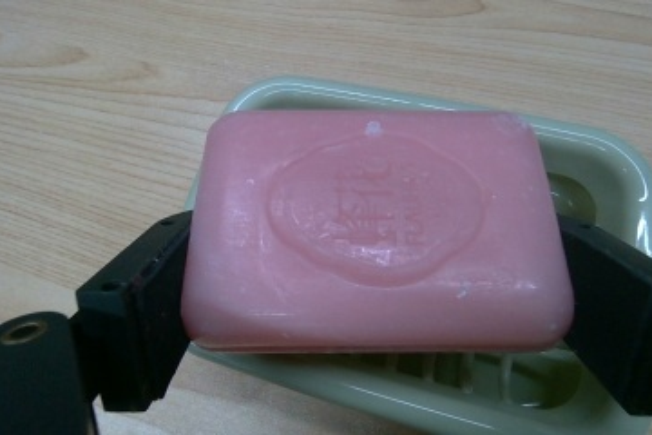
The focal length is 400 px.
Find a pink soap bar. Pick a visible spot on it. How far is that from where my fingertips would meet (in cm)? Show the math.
Where the fingertips would meet: at (367, 240), depth ≈ 11.2 cm
Pink soap bar: at (375, 238), depth ≈ 7.0 cm
Ahead = object depth − fingertip depth = 7.0 − 11.2 = -4.2 cm
Right of the fingertips ≈ -0.2 cm
Down from the fingertips ≈ -0.3 cm
Distance = √(ahead² + right² + down²) = √((-4.2)² + (-0.2)² + (-0.3)²) = 4.2 cm
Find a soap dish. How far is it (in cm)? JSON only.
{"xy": [450, 394], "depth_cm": 9.1}
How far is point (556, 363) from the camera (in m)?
0.102
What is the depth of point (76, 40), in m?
0.179
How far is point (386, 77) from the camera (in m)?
0.156
